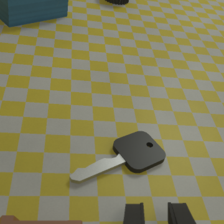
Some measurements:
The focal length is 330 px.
The gripper is lined up with the key near (x=127, y=155) once it moves 1 cm left and 2 cm up.
The approach-axis offset between the TCP and the key near (x=127, y=155) is 3 cm.
